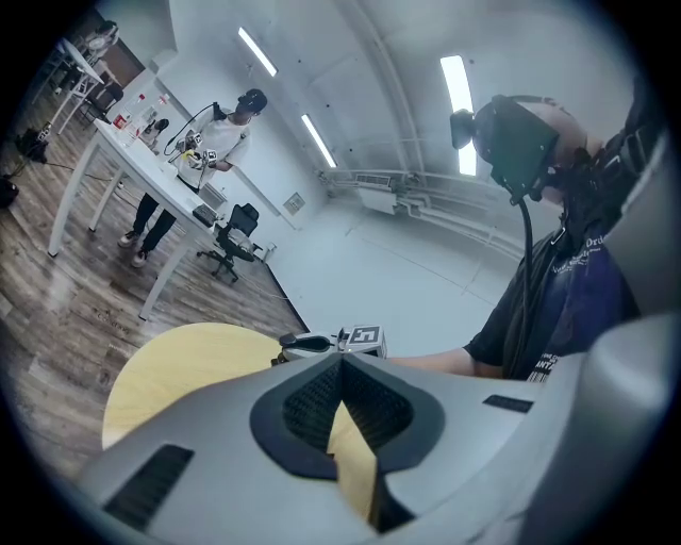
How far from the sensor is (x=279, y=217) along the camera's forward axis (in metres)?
4.664

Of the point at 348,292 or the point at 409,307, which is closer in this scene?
the point at 409,307

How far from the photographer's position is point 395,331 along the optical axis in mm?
2353

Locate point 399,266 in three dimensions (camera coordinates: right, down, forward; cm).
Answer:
(107.0, -5.1, 287.7)

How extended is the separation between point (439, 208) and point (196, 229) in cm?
471.7

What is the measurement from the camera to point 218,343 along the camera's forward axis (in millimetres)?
313

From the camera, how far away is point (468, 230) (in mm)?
2057

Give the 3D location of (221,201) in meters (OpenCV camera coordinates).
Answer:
(-3.021, -1.710, 3.327)

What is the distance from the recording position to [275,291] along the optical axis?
3653mm

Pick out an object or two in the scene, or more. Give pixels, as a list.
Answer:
- person (219,138)

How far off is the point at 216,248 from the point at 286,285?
1874 mm

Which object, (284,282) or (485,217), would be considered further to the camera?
(284,282)

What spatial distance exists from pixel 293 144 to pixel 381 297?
4.738 m

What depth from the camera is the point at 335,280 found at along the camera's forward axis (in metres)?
3.376

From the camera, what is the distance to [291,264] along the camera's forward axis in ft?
14.305

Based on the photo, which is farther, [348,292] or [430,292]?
[348,292]

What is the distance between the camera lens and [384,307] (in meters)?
2.631

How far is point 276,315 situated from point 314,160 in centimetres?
445.1
